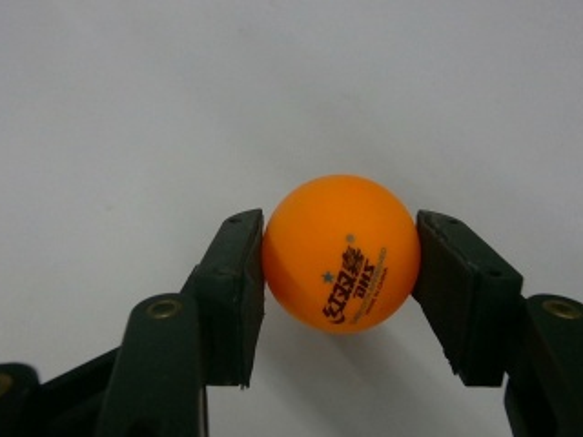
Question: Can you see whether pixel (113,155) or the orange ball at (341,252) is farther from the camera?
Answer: Probably pixel (113,155).

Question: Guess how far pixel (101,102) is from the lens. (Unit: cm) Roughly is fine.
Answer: Maybe 16 cm.

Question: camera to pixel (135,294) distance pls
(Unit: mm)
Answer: 142 mm, roughly.

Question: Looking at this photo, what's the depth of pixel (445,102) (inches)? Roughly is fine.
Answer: 7 in from the camera.

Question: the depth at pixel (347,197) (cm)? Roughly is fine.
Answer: It's about 8 cm away.

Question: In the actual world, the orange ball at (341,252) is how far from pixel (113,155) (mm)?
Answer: Best guess: 120 mm.

